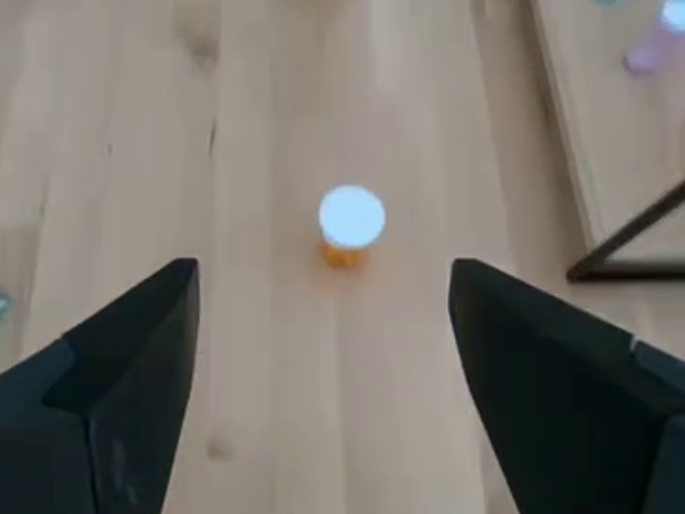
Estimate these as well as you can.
[INFO] width (the bottle): 4 centimeters
[INFO] the bottle observed depth: 42 centimeters
